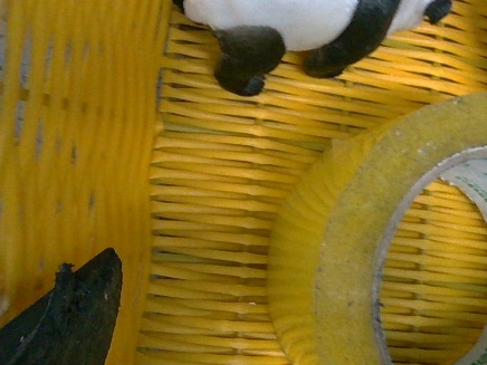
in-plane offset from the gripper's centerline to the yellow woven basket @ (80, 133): left by 6cm, up by 2cm
